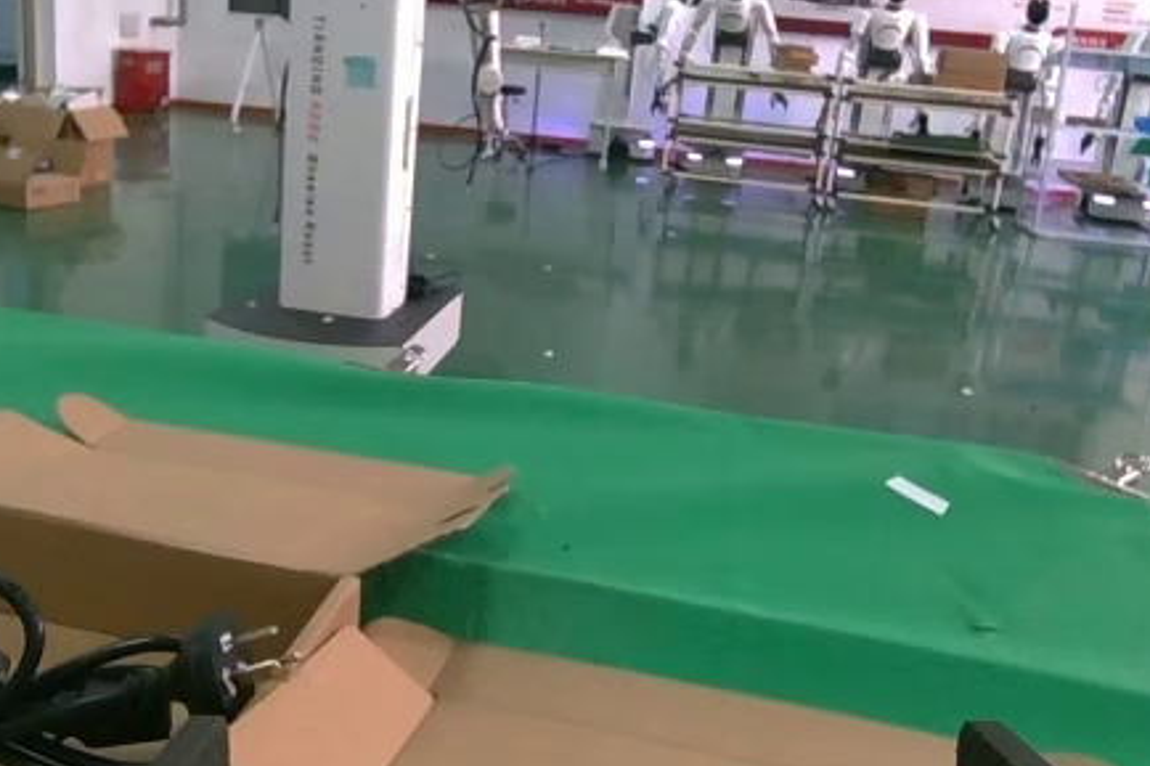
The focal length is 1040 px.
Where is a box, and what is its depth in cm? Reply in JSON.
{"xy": [965, 67], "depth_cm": 574.9}
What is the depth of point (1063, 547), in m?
0.61
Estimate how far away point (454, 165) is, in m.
5.99
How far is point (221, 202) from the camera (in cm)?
499.3
